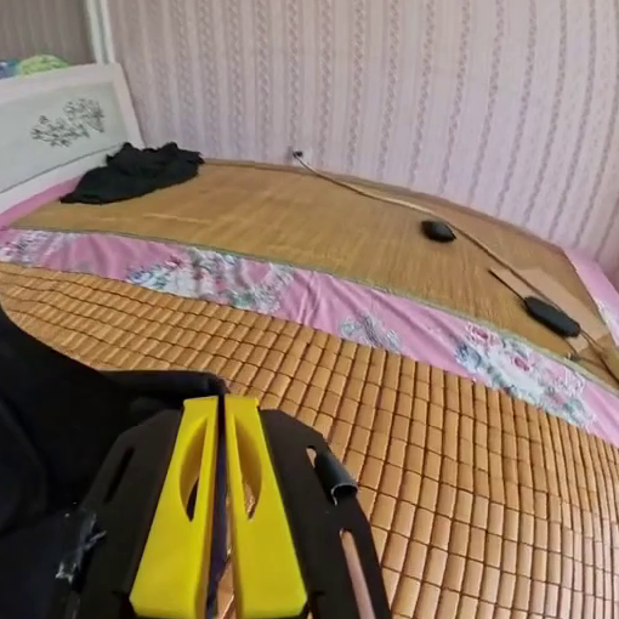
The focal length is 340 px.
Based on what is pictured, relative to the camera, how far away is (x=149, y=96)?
1.552 meters

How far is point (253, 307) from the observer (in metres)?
0.626

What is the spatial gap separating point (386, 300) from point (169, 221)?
65.1 centimetres

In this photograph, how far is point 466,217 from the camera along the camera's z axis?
4.319ft

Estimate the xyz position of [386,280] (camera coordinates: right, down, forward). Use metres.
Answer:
(0.172, -0.066, 0.775)

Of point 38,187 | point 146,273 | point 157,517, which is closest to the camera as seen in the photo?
point 157,517

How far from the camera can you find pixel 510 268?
978 mm

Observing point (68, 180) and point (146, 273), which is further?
point (68, 180)

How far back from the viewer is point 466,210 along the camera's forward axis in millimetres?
1419

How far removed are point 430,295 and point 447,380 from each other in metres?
0.261

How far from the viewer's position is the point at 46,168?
45.50 inches

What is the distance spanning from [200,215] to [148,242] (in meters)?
0.218

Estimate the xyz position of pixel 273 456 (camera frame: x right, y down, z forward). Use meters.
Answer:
(-0.008, 0.039, 0.084)

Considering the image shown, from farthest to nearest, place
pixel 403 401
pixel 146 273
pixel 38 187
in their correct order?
pixel 38 187 → pixel 146 273 → pixel 403 401

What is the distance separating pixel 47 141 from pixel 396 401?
164.3 centimetres

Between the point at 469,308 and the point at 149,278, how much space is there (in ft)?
2.268

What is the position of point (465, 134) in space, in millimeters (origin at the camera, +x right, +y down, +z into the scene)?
(676, -749, 1339)

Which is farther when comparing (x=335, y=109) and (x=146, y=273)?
(x=335, y=109)

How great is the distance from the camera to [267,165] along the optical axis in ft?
5.097

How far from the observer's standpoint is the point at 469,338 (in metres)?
0.648

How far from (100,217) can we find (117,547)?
117.8 centimetres

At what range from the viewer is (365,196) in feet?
4.265
